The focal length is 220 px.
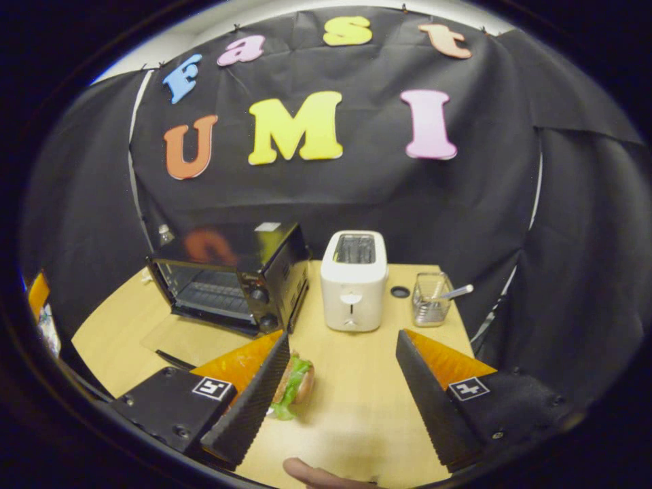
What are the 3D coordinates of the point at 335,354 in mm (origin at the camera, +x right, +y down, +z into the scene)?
(15, 240, 370)

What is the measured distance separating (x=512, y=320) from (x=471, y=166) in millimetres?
703

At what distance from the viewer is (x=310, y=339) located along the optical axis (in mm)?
412

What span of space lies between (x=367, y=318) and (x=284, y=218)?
1.742 feet

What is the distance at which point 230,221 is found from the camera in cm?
83.5

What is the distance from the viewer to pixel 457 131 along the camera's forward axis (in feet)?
1.766

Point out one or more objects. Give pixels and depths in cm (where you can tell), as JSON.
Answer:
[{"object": "oven", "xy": [233, 272], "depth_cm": 34.3}, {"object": "wooden table", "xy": [348, 420]}, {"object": "white toaster", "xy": [354, 278], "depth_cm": 37.5}, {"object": "wire utensil basket", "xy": [432, 308]}]

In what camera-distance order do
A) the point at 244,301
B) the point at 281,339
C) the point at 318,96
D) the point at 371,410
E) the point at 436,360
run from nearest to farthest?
the point at 436,360, the point at 281,339, the point at 371,410, the point at 244,301, the point at 318,96

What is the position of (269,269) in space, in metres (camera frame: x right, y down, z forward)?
(-0.096, 0.047, 0.361)

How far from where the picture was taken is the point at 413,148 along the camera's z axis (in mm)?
603

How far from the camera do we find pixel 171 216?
0.863m

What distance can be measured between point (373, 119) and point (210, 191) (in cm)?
68.9

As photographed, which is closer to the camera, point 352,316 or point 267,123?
point 352,316

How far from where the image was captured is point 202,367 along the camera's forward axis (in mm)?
79

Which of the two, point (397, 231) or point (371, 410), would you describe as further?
point (397, 231)

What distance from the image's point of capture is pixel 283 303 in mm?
400

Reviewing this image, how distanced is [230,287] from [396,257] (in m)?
0.573

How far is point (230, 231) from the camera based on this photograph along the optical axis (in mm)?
499
